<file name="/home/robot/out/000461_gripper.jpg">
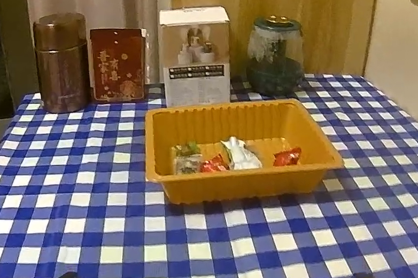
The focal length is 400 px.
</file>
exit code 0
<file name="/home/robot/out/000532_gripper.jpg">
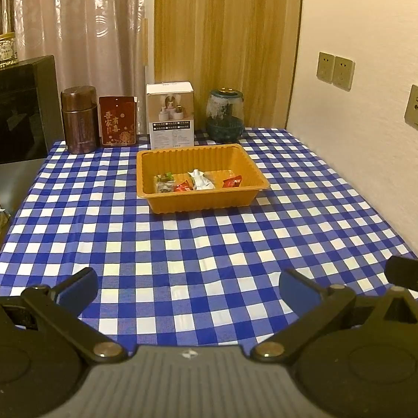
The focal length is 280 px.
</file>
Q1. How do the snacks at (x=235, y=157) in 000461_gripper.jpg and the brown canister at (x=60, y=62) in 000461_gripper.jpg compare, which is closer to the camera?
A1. The snacks.

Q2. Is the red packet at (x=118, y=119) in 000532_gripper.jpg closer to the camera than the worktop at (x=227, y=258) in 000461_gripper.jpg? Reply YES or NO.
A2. NO.

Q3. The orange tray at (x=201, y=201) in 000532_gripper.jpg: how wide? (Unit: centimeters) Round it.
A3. 28 centimetres.

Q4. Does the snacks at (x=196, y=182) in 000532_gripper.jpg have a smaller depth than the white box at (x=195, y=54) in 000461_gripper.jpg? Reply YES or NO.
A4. YES.

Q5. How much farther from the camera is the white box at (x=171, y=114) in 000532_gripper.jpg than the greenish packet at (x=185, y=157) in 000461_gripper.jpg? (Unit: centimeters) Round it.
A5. 11 centimetres.

